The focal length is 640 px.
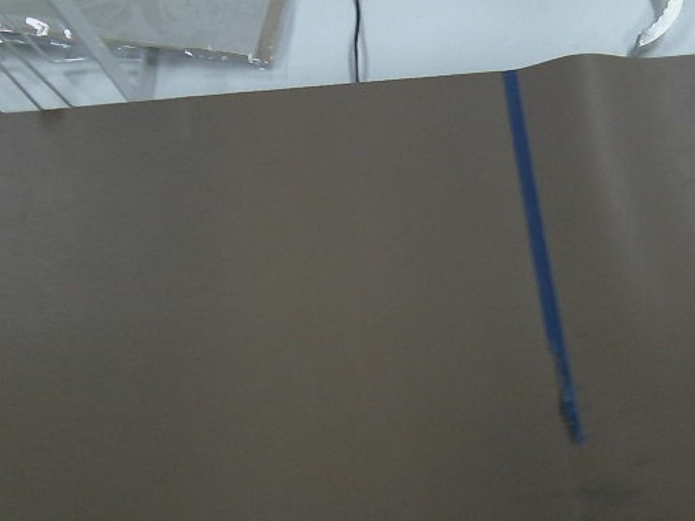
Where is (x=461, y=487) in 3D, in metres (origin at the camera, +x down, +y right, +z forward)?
(0.131, 0.066, 0.365)

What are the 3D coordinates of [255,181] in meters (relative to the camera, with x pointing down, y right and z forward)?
(-0.055, -0.063, 0.443)

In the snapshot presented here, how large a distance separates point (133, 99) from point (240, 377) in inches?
12.06

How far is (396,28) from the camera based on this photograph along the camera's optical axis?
0.593 metres

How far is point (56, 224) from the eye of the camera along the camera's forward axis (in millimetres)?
450

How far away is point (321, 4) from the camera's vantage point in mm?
611

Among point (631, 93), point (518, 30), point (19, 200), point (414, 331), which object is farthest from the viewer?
point (518, 30)

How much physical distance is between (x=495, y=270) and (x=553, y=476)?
12.7 centimetres

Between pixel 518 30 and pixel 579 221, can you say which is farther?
pixel 518 30

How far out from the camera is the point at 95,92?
59.5 cm

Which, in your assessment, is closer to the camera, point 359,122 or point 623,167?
point 623,167

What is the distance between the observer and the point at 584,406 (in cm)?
37.1

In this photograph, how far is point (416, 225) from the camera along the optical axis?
0.420m

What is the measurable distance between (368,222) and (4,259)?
252 mm

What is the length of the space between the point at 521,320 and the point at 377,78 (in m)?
0.285

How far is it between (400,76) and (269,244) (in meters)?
0.238

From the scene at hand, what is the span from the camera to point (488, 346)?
389 millimetres

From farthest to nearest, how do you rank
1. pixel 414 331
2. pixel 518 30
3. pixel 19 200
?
pixel 518 30 > pixel 19 200 > pixel 414 331

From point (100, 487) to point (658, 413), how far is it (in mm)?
334

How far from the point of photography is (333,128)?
17.68 inches

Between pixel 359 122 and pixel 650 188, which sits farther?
pixel 359 122

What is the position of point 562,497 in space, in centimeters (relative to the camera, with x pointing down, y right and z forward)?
(13.4, 12.2, 35.7)

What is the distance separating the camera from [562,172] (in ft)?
1.375
